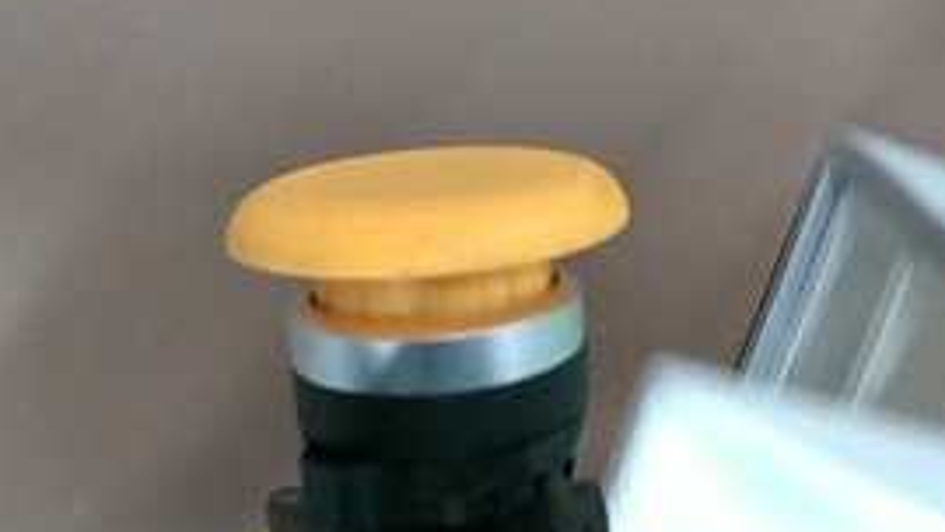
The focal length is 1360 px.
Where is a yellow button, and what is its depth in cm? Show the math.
Location: (453, 229)
Endpoints: (225, 234), (610, 234)
Size in the image = 610 − 225 = 385 px
True size ≈ 3.9 cm
Distance = focal length × true size / size in the image = 1360 × 3.9 / 385 = 13.8 cm
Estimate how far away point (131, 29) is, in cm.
44.0
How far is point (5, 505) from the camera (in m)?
0.481
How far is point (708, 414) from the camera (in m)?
0.232
